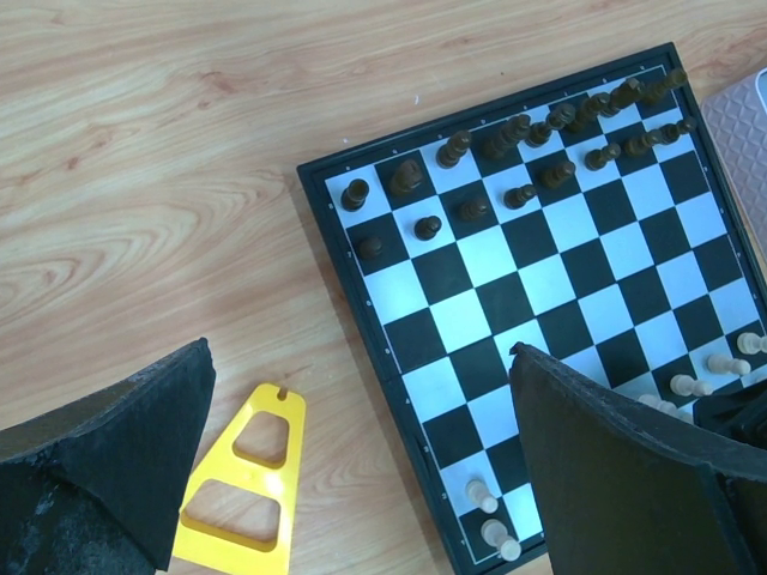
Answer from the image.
Should the TCP slide left or right to align with the board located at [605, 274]?
With the gripper as reference, the board sits to the right.
Give the along-axis distance from the fingertip plane to the board. (Unit: m)
The board lies ahead of the gripper tips, along the gripper axis, by 0.172 metres.
